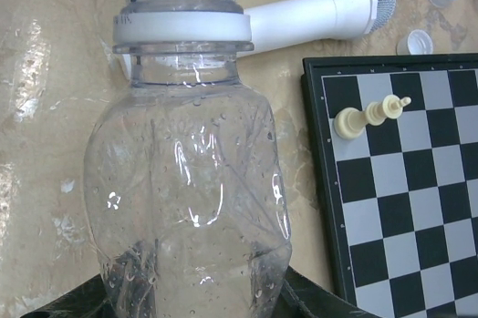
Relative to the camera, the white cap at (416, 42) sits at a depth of 0.337 m.
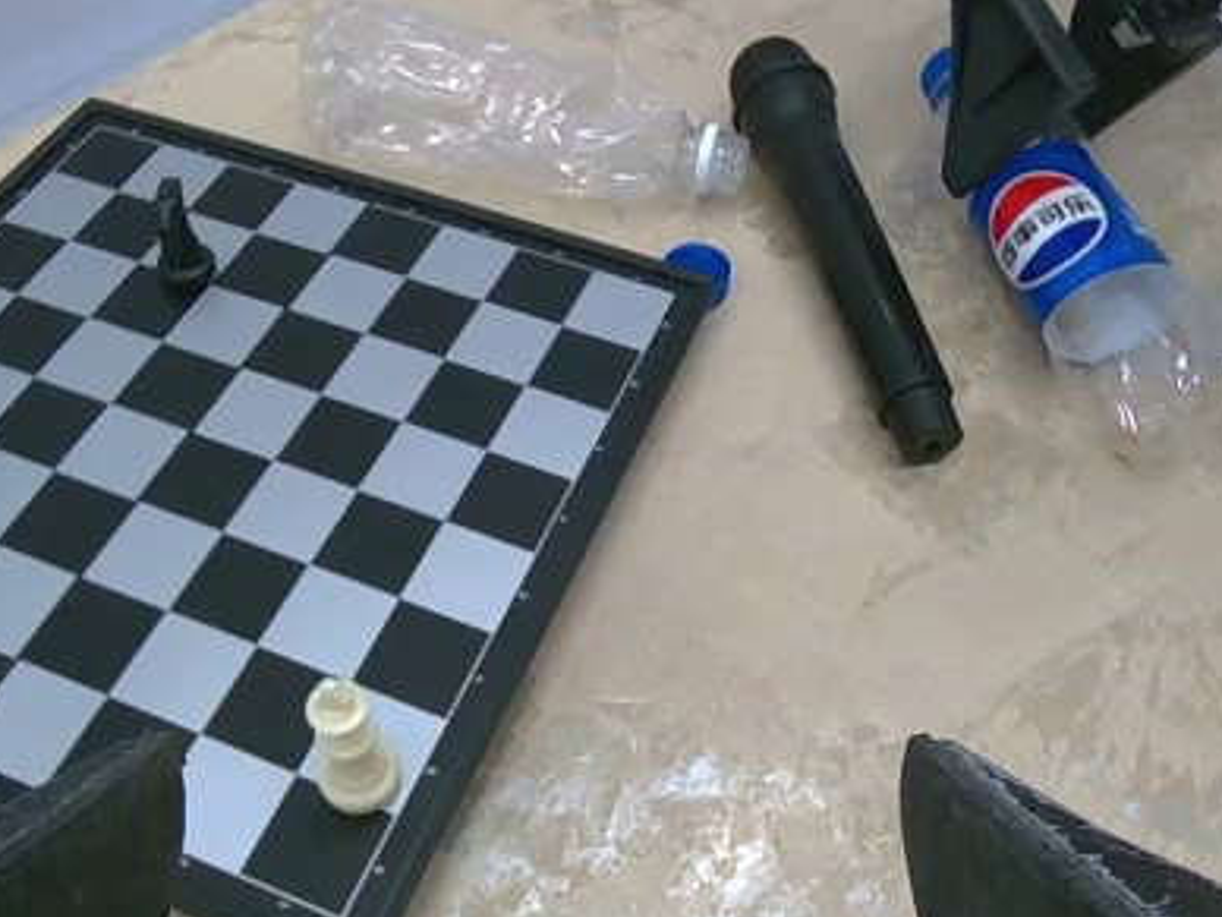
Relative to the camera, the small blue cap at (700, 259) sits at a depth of 0.533 m.
